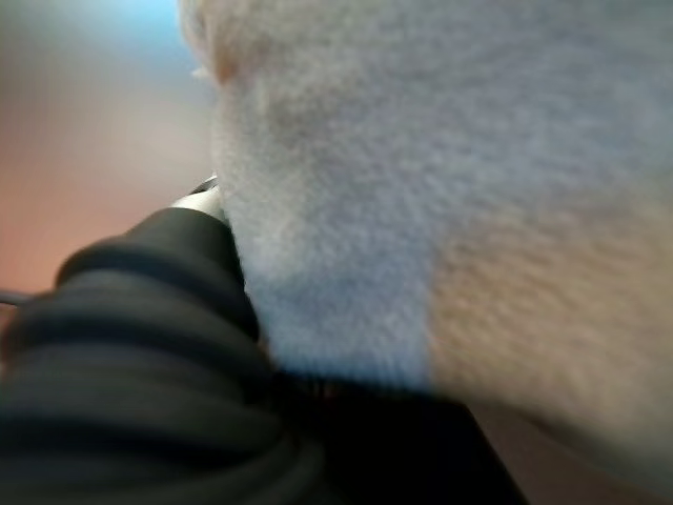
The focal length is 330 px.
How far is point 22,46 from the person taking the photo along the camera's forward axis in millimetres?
566

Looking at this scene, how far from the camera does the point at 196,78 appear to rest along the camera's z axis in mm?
657

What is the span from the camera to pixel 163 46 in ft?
2.044

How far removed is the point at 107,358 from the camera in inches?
1.70

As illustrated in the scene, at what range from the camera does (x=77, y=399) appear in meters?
0.039

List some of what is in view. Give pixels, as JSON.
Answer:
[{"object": "cushion", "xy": [421, 209]}, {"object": "cover", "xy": [379, 200]}]

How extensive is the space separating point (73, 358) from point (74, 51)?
2.426 feet

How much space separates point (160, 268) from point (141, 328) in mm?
10

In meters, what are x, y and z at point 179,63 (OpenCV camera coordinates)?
(-0.250, -0.314, 0.640)

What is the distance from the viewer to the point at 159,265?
5.2 centimetres

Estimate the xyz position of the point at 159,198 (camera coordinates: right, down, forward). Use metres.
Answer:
(-0.331, -0.067, 0.727)

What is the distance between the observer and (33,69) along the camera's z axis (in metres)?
0.581

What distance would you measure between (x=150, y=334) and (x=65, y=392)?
0.010 m

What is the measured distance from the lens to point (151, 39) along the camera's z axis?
61.5 cm
